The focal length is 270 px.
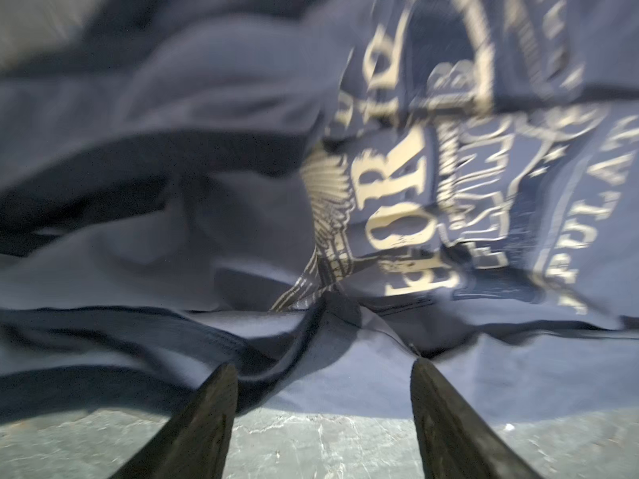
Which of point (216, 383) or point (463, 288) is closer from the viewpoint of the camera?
point (216, 383)

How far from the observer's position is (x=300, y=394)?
0.162m

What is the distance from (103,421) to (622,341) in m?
0.336

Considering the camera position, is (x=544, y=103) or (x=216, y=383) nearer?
(x=216, y=383)

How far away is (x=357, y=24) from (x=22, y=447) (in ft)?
0.990

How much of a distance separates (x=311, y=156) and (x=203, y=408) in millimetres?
116

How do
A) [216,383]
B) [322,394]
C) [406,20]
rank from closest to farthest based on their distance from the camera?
[216,383] < [406,20] < [322,394]

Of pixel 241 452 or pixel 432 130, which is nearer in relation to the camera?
pixel 432 130

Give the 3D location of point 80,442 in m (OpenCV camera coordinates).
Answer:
(-0.147, 0.116, 0.170)

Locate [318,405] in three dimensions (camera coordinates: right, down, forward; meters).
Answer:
(-0.001, 0.094, 0.167)

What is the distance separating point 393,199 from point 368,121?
0.043 meters

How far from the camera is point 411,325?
0.549 feet

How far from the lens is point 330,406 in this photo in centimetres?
16.7

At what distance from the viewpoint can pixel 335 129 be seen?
14.5 cm

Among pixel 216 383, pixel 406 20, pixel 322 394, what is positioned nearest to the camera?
pixel 216 383

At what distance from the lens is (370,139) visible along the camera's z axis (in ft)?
0.482

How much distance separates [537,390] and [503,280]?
0.080m

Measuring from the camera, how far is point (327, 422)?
17.8cm

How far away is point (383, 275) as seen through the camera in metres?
0.160

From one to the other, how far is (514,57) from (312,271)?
15.8 centimetres

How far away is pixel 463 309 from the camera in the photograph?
16.6cm

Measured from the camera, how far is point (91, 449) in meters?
0.172

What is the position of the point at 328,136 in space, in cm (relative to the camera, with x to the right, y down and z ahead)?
(0.5, -5.3, 14.6)
